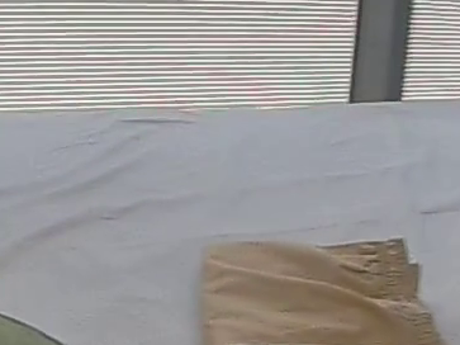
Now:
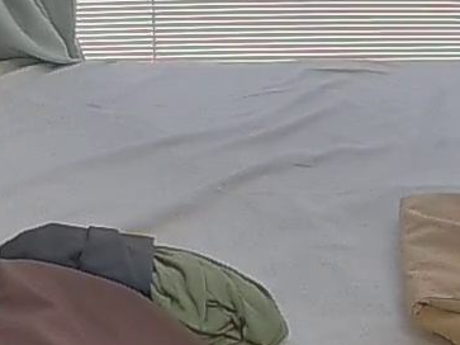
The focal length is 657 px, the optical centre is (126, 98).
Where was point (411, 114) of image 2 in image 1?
[217, 163]
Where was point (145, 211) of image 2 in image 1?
out of view
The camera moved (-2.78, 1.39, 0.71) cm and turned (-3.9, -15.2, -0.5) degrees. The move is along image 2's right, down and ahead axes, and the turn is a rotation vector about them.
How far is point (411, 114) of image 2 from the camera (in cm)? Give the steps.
Match in image 1: (217, 163)
Lens distortion: too large to triangulate
Depth ≈ 107.5 cm
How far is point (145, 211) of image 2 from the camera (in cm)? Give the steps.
Match in image 1: out of view, so can't triangulate
Depth ≈ 76.6 cm
